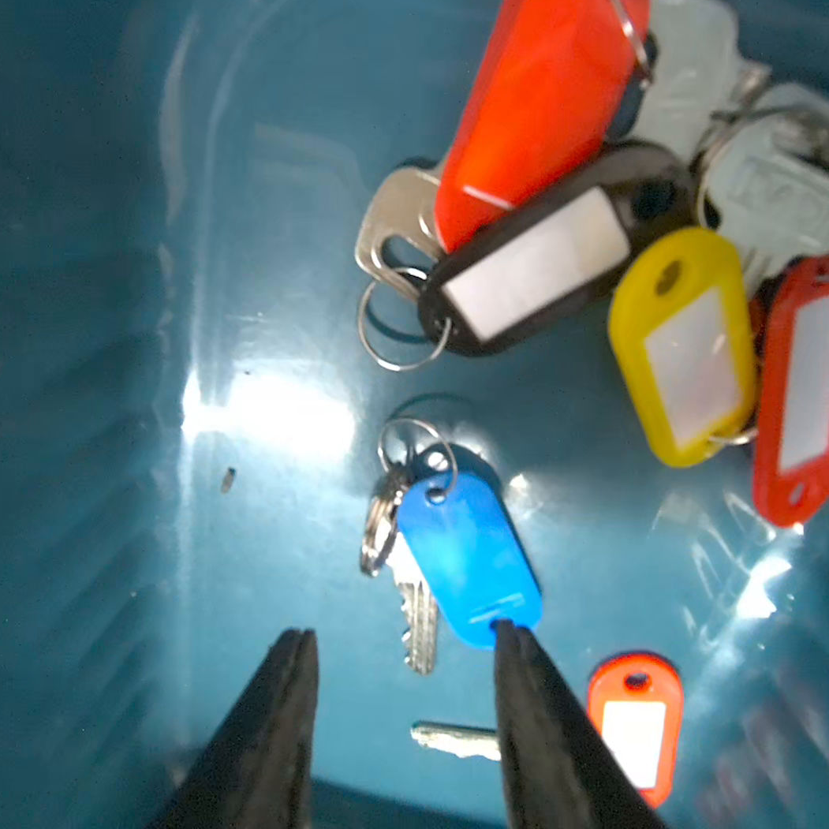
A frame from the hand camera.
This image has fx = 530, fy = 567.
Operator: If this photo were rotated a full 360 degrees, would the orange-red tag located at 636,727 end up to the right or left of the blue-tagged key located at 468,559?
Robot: Right.
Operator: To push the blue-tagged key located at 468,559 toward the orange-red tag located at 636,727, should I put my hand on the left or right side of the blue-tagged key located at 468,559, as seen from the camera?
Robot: Left.
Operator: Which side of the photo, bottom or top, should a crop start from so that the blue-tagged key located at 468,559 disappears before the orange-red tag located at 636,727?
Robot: Top.
